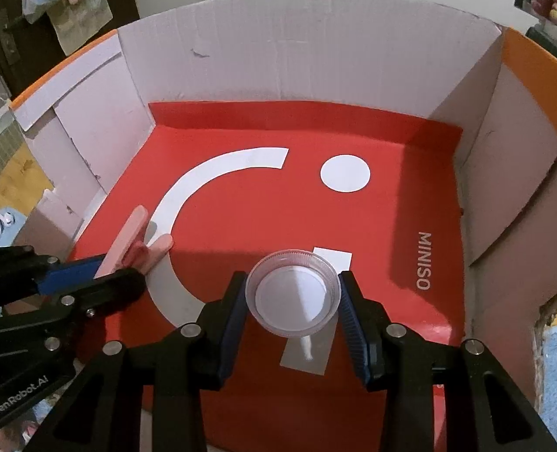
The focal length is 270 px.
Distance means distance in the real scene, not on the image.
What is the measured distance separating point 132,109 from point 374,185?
210 mm

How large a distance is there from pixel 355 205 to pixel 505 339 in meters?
0.111

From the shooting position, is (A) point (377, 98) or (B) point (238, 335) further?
(A) point (377, 98)

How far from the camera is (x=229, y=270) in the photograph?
14.2cm

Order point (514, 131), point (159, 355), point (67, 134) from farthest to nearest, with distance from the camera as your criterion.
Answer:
1. point (67, 134)
2. point (514, 131)
3. point (159, 355)

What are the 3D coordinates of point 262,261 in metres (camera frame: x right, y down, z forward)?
(-0.008, 0.017, 0.127)

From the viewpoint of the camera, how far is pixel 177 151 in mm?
205

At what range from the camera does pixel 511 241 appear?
0.292 ft

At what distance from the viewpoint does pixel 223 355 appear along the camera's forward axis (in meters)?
0.076

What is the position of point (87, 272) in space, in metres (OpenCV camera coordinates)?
(-0.106, 0.027, 0.121)

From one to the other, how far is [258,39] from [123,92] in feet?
0.417

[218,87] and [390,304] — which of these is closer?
[390,304]

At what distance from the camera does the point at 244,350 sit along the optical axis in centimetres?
11.6

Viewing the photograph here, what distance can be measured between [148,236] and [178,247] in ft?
0.087

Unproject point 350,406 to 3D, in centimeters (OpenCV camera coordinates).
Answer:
(2.9, 7.8, 9.3)

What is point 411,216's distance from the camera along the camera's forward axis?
143 millimetres

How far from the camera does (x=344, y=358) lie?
10.7 centimetres

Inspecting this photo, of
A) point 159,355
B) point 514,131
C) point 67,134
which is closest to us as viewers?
point 159,355

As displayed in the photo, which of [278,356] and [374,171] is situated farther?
[374,171]

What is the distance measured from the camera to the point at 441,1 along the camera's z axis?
583 mm

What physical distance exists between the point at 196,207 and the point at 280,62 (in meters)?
0.110

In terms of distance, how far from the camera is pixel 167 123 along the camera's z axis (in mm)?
220

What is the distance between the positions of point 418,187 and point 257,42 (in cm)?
14.0
